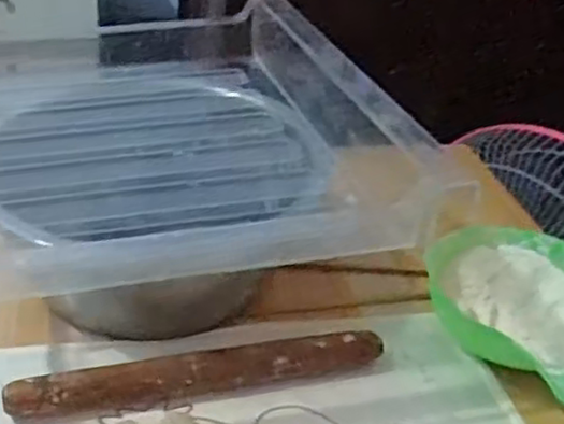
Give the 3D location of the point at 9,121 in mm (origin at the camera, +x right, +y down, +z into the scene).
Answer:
(-246, -83, 649)

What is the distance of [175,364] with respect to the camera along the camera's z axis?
539 millimetres

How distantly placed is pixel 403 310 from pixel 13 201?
1.101ft

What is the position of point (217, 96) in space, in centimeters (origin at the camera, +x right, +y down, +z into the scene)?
(-6.2, -11.0, 71.3)

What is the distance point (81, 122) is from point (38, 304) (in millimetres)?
170

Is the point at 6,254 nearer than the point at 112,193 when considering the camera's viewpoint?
Yes

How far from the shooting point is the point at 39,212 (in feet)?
1.773

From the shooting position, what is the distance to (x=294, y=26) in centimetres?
68.6

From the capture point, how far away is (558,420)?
0.576 m

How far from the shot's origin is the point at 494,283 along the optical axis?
26.51 inches

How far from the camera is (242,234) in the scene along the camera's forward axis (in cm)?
52.0

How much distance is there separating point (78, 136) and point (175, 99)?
109mm

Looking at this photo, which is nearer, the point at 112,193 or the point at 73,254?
the point at 73,254

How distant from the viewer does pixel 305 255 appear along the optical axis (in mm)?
502

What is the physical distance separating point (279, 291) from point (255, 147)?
129 millimetres

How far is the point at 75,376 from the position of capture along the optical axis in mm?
511

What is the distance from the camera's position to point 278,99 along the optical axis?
27.98 inches

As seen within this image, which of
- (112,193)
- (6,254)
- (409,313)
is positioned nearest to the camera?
(6,254)

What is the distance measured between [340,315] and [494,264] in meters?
0.138

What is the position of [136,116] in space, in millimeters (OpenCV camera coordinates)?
(-134, -88, 682)

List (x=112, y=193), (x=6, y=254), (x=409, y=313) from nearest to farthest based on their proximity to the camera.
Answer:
(x=6, y=254), (x=112, y=193), (x=409, y=313)

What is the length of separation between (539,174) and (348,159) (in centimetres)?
45.4
